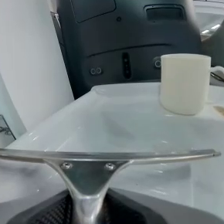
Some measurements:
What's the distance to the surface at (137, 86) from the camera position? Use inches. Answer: ~11.8 in
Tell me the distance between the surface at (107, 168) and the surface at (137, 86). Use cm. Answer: ~24.0 cm
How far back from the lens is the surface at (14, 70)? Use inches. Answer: ~9.3 in
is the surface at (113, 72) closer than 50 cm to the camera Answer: Yes
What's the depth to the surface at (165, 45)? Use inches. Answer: ~13.7 in
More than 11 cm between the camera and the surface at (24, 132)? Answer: Yes
